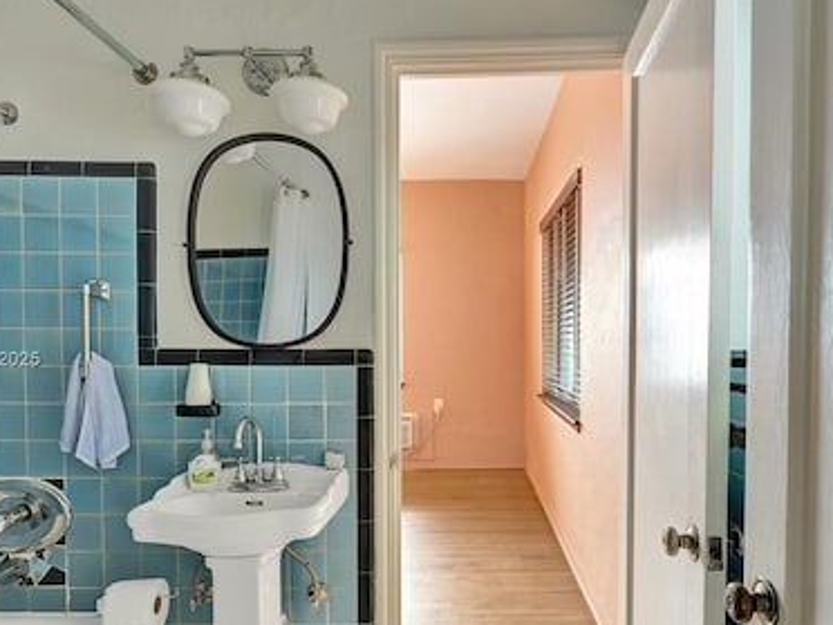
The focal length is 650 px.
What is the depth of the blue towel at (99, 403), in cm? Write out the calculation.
Edges: (105, 358), (92, 468)
Actual size ≈ 32.0 cm
Apparent size = sqrt((105 - 92)^2 + (468 - 358)^2) = 111 px
Distance from the camera = focal length * actual size / apparent size = 650 * 32.0 / 111 = 187.4 cm
